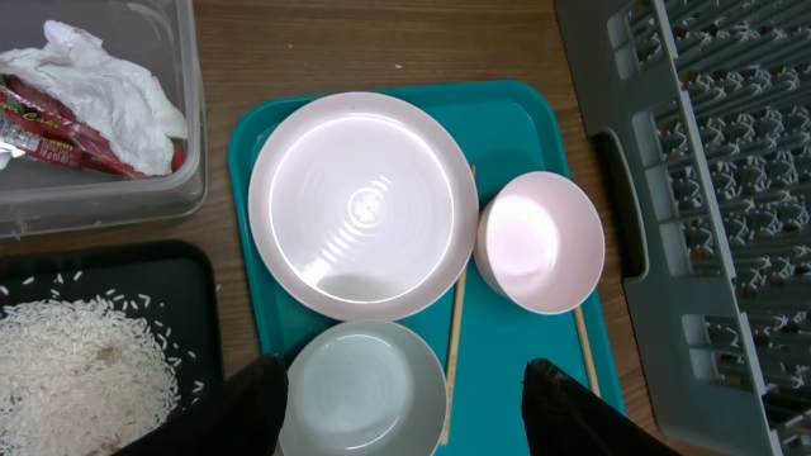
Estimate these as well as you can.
<question>Along the tool's pointing axis, how far past the tip is the rice @ (89, 381), in inches? Reply in plain English.</question>
<answer>4.9 in forward.</answer>
<question>Where do I need to move, side to side and up and down, to be pointing at the rice @ (89, 381), in inches? Reply in plain English.</question>
<answer>It needs 8.2 in left and 5.4 in down.</answer>
<question>Are you pointing at the teal tray @ (497, 115) closely enough that the miss is under 2 in?</question>
<answer>No.</answer>
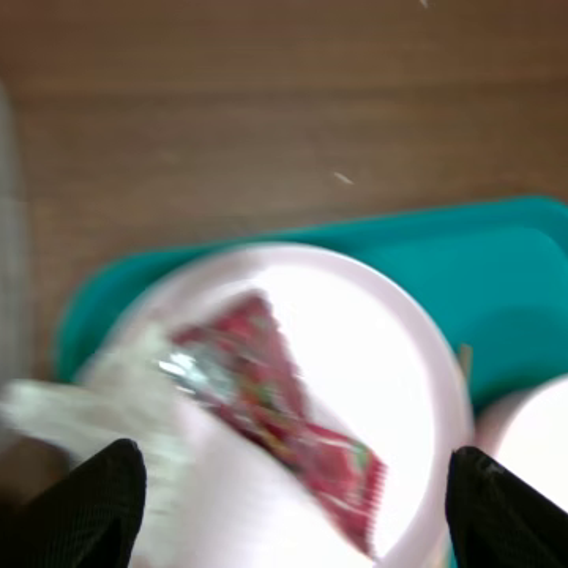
<question>Along the tool's pointing axis, how far past the tip is the plate @ (371, 355), in inches? Reply in plain English.</question>
<answer>6.2 in forward.</answer>
<question>Are you pointing at the plate @ (371, 355) closely enough that the miss is under 1 in?</question>
<answer>No.</answer>
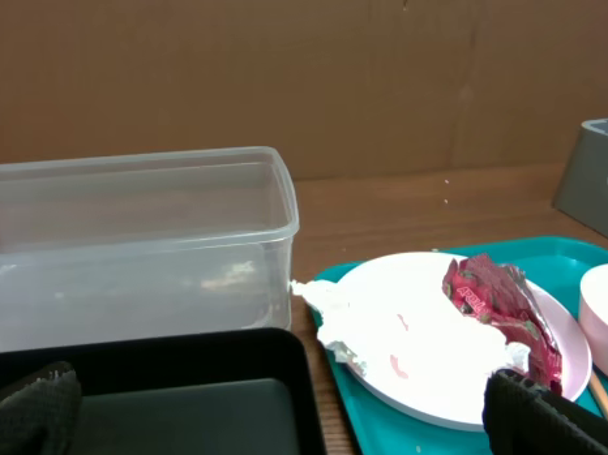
<question>Along the tool's pointing axis, how far past the tip is the teal tray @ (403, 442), in inches? Reply in plain English.</question>
<answer>4.2 in forward.</answer>
